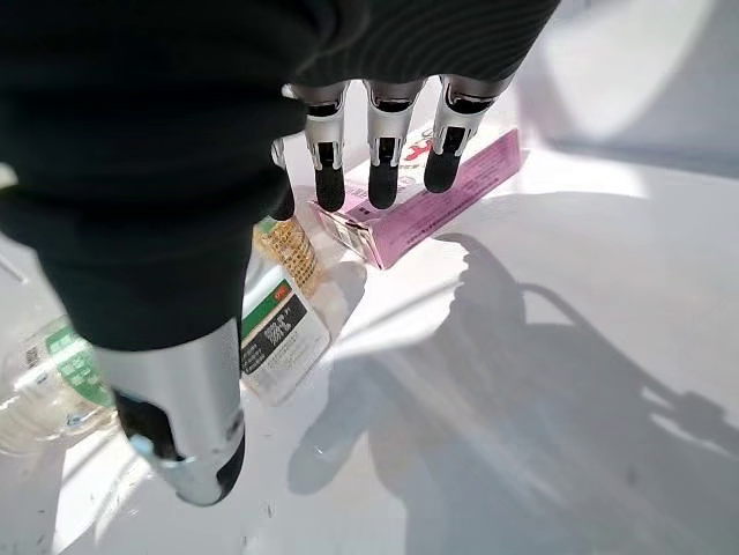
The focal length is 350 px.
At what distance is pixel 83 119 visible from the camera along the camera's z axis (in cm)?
4.0

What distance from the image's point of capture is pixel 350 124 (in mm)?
240
